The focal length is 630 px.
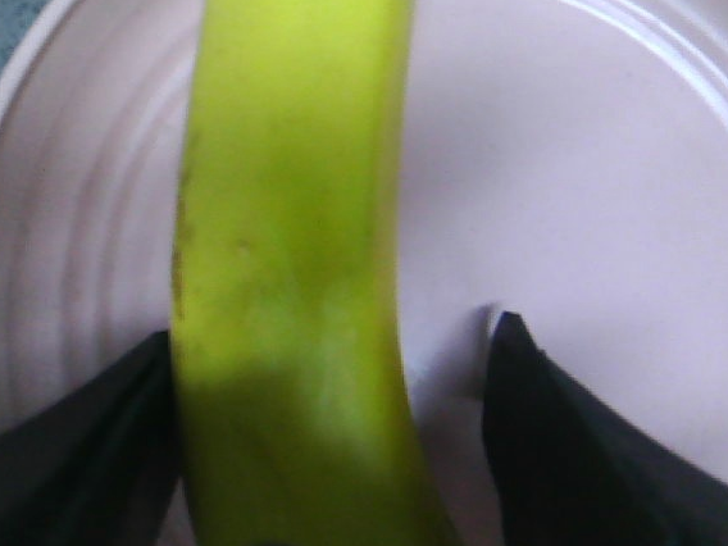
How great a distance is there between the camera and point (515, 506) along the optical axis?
11.3cm

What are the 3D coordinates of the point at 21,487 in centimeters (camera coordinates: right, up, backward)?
(-3.7, -2.3, -6.9)

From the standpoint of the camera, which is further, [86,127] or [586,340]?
[586,340]

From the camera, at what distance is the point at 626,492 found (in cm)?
7.8

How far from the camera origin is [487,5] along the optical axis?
0.143m

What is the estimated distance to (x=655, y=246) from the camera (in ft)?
0.481

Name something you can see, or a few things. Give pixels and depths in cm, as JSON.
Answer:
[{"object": "plate", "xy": [585, 195], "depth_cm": 14.6}, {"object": "banana", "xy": [289, 221], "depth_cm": 9.4}]

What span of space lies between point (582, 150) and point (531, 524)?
0.084 metres

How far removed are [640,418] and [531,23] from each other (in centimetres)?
9.2

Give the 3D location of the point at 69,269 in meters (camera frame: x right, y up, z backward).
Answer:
(-0.055, 0.001, -0.118)

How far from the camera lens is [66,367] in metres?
0.118

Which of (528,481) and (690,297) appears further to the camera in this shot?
(690,297)

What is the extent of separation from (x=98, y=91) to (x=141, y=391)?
0.057 m

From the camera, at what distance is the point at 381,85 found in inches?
4.03

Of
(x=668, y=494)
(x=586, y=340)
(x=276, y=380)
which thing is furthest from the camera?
(x=586, y=340)

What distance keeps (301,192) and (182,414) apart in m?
0.040

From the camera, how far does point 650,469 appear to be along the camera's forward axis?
78mm

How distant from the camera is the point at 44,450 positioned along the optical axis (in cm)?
7.5
